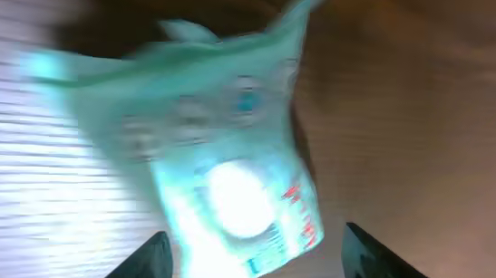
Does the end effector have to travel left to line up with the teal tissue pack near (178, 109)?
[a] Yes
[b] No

a

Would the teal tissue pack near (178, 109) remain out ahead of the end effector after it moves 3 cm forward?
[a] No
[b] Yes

a

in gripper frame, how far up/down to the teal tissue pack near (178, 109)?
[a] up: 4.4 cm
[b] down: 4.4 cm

a

